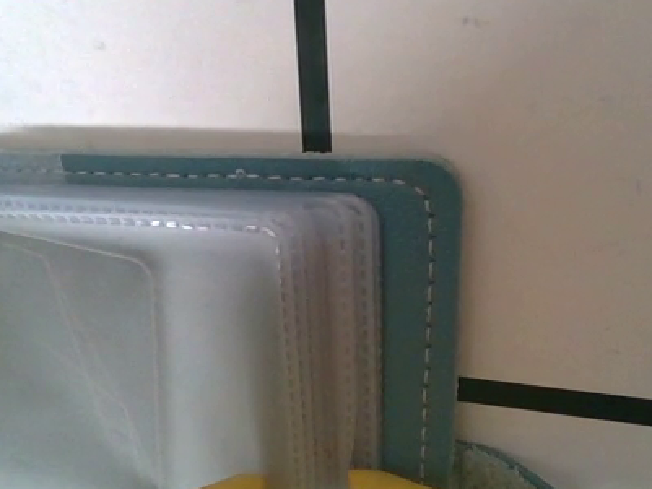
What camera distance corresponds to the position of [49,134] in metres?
0.096

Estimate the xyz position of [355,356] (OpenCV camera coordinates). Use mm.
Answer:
(4, 15, 83)

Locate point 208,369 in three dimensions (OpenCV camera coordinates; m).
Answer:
(-0.016, 0.017, 0.086)

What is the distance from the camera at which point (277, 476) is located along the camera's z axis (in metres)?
0.089

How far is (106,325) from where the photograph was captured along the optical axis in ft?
0.291

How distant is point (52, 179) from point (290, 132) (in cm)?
3.7

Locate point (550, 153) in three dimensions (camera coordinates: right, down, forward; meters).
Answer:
(0.026, -0.010, 0.076)

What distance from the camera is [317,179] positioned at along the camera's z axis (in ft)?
0.272

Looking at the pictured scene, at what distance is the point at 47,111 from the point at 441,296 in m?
0.063

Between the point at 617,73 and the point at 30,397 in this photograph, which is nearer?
the point at 617,73

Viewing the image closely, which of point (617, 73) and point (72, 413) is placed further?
point (72, 413)

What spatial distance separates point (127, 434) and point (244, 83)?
0.178 ft

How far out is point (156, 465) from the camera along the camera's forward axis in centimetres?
9.5

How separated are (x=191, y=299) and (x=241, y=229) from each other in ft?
0.041

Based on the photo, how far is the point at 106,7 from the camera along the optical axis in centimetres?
8.6

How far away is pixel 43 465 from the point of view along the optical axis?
0.336ft

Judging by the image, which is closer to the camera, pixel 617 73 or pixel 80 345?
pixel 617 73

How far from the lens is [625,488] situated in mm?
87

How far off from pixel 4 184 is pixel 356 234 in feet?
0.175

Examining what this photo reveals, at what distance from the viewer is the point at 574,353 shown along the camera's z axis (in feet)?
0.271

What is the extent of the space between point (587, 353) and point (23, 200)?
0.256ft
